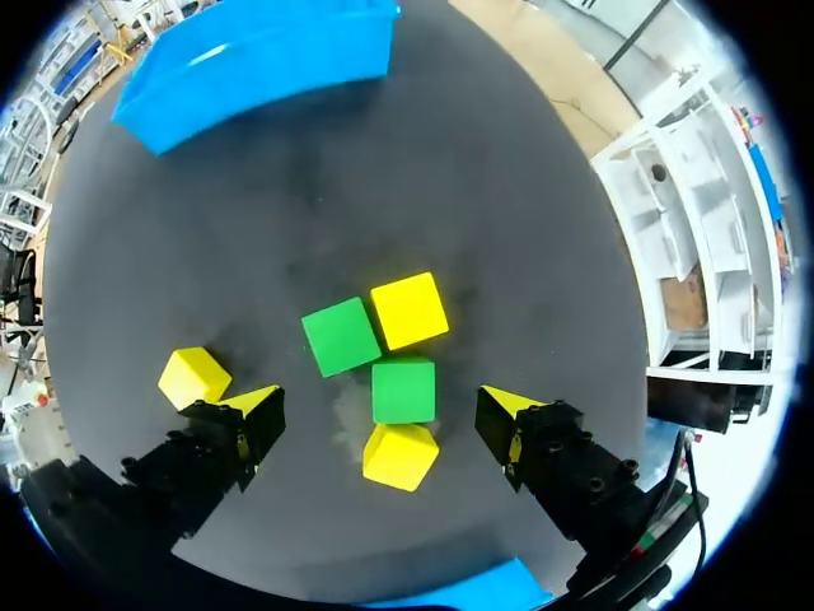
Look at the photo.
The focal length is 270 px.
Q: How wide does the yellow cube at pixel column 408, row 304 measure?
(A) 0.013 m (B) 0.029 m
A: (B) 0.029 m
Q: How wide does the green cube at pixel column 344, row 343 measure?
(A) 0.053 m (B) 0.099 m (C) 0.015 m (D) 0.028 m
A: (D) 0.028 m
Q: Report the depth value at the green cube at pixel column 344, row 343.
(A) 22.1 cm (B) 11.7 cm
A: (B) 11.7 cm
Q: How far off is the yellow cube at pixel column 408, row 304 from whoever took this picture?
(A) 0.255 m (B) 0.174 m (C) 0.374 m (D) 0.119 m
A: (D) 0.119 m
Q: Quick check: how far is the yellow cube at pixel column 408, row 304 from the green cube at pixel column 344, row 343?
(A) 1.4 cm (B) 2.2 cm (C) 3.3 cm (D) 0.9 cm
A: (C) 3.3 cm
